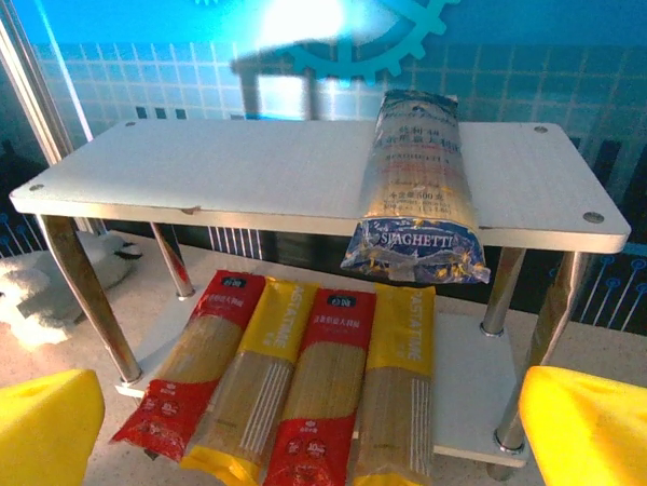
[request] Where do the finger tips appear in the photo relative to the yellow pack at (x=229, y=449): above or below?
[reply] In the photo, the finger tips are above the yellow pack at (x=229, y=449).
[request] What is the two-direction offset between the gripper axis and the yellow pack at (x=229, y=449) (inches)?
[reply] You'd move 3.1 inches to the left and 12.6 inches down.
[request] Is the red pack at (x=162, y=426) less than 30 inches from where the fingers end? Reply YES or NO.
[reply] YES
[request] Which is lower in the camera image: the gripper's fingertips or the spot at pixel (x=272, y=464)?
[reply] In the camera image, the spot at pixel (x=272, y=464) appears lower than the gripper's fingertips.
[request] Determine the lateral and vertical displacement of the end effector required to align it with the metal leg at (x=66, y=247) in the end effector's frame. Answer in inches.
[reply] Aligning the claw with the metal leg at (x=66, y=247) in the gripper frame takes 9.5 inches to the left and 5.0 inches down.
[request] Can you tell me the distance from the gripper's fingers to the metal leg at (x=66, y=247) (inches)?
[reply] I estimate 16.0 inches.
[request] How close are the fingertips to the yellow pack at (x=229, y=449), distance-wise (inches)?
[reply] Distance is 15.6 inches.
